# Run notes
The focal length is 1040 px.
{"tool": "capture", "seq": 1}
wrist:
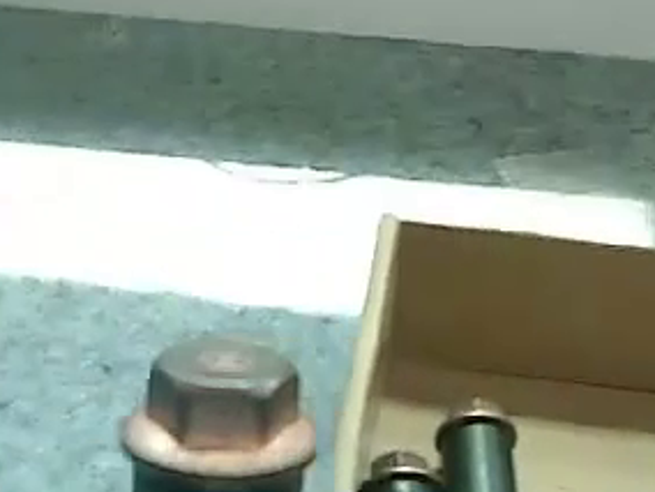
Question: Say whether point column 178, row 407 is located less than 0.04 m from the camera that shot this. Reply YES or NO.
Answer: NO

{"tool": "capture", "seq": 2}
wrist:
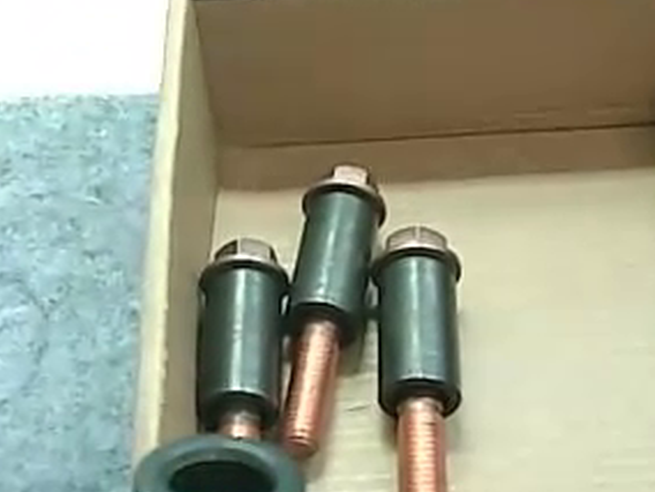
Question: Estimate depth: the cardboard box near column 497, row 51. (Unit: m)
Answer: roughly 0.274 m

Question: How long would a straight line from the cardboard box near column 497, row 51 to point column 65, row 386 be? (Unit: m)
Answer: roughly 0.137 m

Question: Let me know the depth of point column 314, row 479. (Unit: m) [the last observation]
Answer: roughly 0.222 m

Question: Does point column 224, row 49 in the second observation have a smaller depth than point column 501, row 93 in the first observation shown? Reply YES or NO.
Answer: YES

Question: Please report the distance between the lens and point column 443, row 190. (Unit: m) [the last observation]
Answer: roughly 0.280 m

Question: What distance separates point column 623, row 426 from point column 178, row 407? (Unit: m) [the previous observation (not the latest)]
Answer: roughly 0.206 m

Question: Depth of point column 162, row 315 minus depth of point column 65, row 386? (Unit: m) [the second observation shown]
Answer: roughly -0.052 m

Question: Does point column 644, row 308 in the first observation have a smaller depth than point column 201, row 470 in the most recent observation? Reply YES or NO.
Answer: NO

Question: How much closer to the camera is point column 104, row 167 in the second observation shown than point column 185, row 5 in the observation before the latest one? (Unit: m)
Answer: 0.179 m

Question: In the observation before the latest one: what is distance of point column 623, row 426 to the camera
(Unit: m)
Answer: roughly 0.286 m

